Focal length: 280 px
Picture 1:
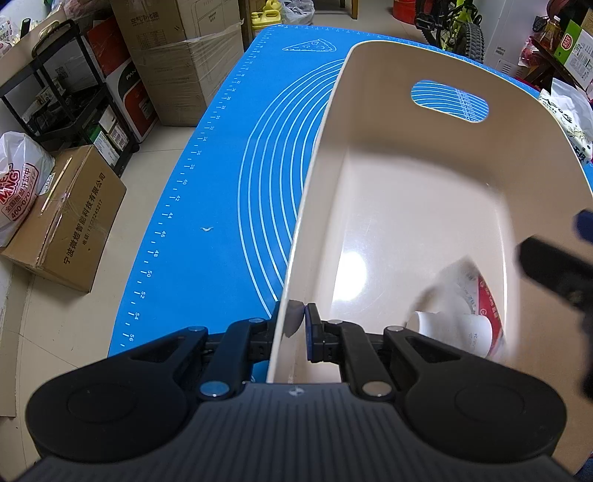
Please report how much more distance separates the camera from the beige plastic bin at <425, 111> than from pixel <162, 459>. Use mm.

188

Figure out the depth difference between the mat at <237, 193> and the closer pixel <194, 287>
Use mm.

37

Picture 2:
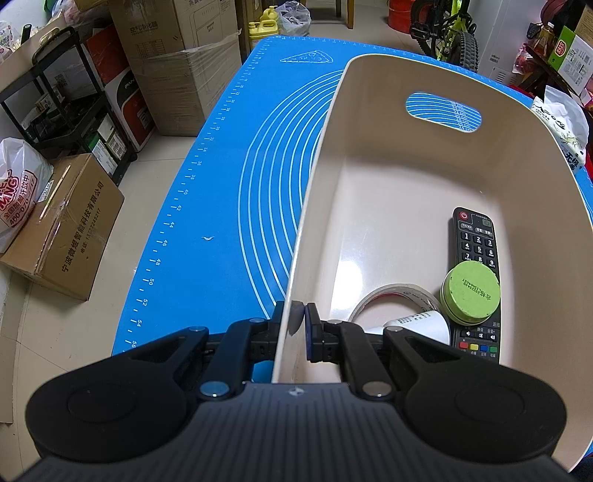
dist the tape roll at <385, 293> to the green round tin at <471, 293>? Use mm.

67

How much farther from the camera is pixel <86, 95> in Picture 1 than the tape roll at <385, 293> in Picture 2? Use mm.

407

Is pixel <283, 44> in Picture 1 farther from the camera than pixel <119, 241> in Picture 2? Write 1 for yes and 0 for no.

0

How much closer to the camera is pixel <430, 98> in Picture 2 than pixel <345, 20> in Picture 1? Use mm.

1034

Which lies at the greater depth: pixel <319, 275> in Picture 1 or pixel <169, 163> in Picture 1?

pixel <169, 163> in Picture 1

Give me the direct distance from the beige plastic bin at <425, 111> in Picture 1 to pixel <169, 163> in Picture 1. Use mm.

859

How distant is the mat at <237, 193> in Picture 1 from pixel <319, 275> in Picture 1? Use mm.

111

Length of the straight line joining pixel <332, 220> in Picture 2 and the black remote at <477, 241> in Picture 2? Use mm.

137

